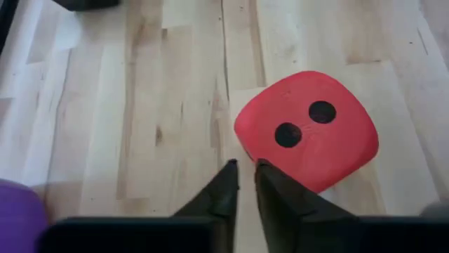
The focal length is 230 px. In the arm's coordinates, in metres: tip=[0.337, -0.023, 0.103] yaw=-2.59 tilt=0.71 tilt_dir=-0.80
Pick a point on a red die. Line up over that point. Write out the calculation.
Red die: at (304, 127)
Where the gripper would land: (260, 188)
Gap right in the image ~ 0.034 m
Gap up in the image ~ 0.030 m
Image right, in the arm's axes = (cos(yaw), sin(yaw)) = (cos(-2.59), sin(-2.59)) = (-0.852, -0.524)
Image up, in the arm's axes = (-sin(yaw), cos(yaw)) = (0.524, -0.852)
Move = gap right * image right + gap up * image up = 0.034 * (-0.852, -0.524) + 0.030 * (0.524, -0.852) = (-0.013, -0.043) m
Target = tip + move = (0.337, -0.023) + (-0.013, -0.043) = (0.324, -0.066) m
Distance to move = sqrt((-0.013)**2 + (-0.043)**2) = 0.045 m
Lined up before moving (within 0.02 m)? 0.045 >= 0.02, so no
